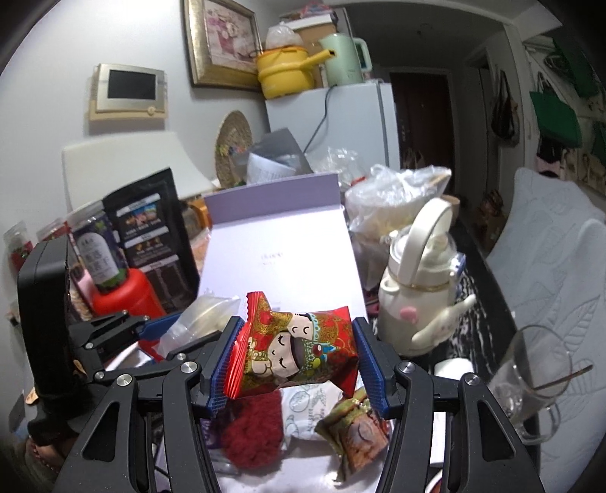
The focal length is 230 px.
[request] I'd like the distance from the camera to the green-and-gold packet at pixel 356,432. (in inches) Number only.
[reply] 5.2
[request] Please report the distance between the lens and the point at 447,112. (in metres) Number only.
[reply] 2.392
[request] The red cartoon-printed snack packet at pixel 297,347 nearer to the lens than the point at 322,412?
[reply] Yes.
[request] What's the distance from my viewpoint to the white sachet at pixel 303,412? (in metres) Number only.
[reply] 0.191
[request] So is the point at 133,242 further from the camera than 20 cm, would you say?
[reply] Yes.
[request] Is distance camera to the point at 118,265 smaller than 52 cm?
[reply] Yes.
